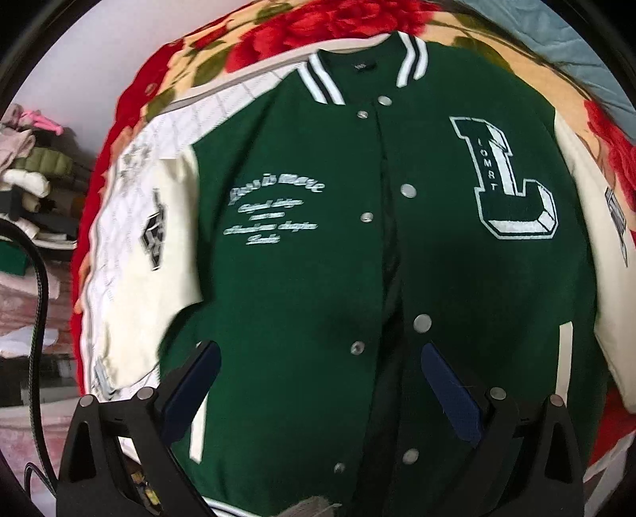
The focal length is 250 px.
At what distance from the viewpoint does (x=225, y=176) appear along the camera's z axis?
0.303m

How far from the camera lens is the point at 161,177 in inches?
11.95

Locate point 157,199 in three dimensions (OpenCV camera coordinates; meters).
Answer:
(-0.261, -0.113, 0.313)

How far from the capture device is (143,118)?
1.748 feet

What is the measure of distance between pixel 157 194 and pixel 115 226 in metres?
0.348

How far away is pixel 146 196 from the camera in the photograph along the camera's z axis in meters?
0.455

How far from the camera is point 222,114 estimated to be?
40.8 cm

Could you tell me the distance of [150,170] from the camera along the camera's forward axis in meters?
0.467

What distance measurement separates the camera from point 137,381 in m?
0.350

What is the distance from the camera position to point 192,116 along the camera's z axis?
0.446 metres

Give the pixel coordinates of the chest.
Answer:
[381,254]

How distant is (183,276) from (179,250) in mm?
36

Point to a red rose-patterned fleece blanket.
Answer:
(318,24)

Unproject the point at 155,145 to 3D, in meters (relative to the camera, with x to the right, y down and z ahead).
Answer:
(-0.447, -0.337, 0.479)
